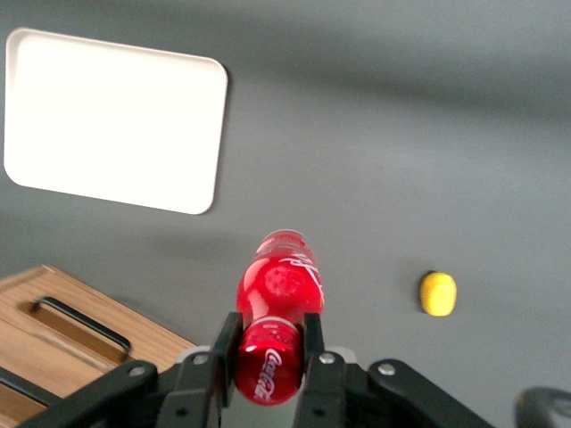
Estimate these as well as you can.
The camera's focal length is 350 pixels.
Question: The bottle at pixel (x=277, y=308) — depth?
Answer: roughly 158 mm

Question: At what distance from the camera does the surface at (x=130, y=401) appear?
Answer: roughly 96 mm

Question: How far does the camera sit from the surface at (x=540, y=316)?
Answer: roughly 630 mm

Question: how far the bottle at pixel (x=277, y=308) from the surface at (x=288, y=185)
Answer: roughly 457 mm

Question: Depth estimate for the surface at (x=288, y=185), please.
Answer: roughly 605 mm

